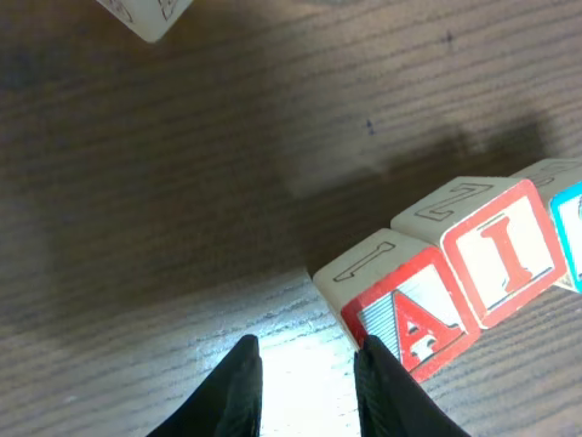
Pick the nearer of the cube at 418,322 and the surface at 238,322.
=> That would be the cube at 418,322.
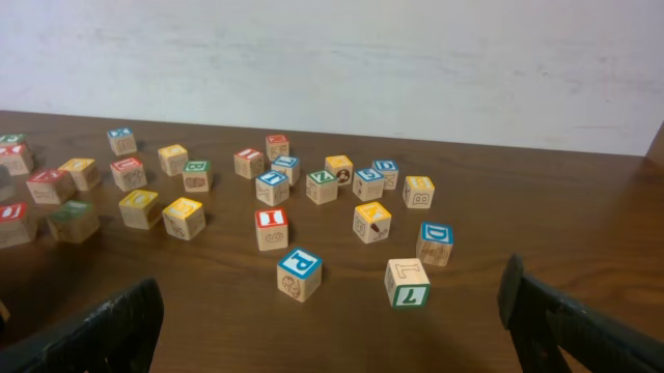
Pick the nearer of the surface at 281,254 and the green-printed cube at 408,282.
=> That would be the green-printed cube at 408,282.
